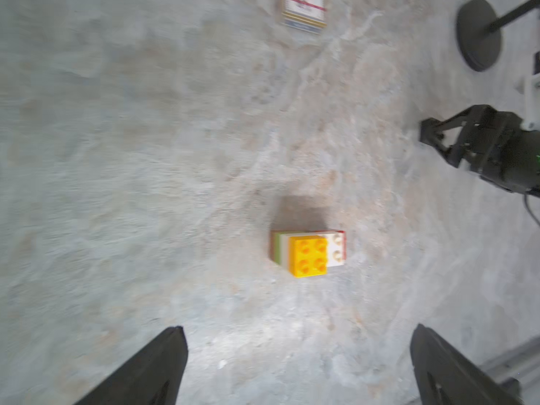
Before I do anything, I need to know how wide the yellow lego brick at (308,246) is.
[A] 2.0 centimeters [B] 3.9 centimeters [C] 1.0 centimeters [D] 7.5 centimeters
[B]
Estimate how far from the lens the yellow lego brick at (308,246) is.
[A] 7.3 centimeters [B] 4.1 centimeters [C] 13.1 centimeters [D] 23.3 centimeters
[D]
